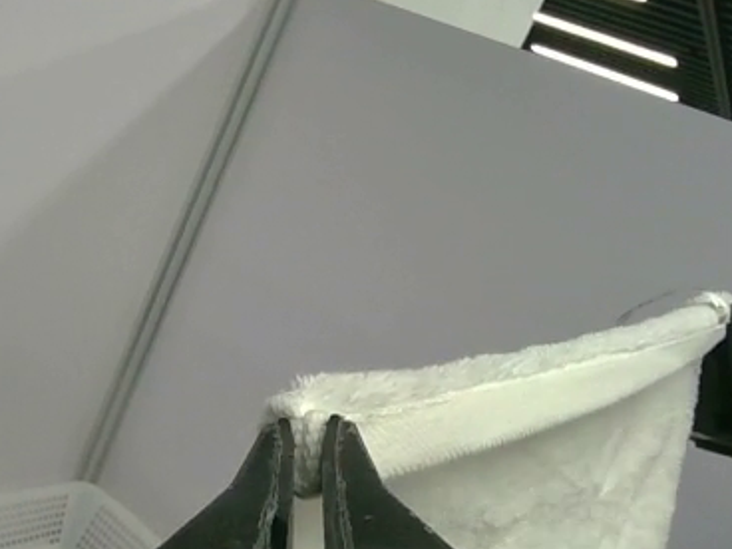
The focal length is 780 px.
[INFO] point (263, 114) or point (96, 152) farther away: point (263, 114)
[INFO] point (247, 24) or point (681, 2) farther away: point (681, 2)
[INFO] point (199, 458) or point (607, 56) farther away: point (607, 56)
